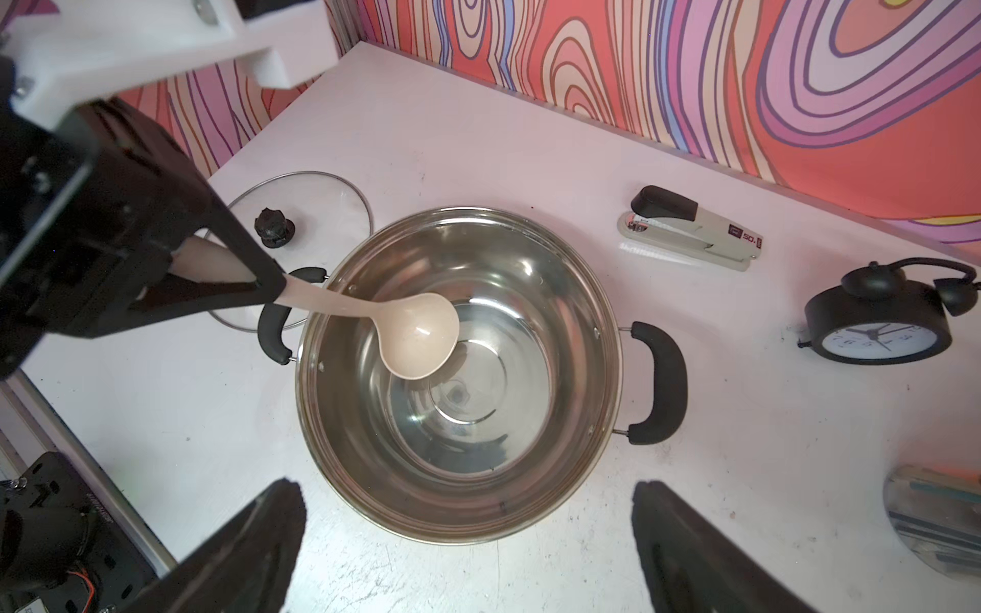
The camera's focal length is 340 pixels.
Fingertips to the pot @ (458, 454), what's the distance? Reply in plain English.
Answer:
approx 276 millimeters
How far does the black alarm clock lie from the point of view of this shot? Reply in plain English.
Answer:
301 millimeters from the camera.
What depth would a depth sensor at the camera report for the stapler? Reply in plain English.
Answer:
Looks like 403 millimeters.
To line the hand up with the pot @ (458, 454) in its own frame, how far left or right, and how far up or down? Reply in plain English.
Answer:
Shift 18 millimeters left and 198 millimeters down.
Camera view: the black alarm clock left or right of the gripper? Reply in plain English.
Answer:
Confirmed: right.
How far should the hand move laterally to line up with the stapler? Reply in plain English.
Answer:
Maybe 223 millimeters right.
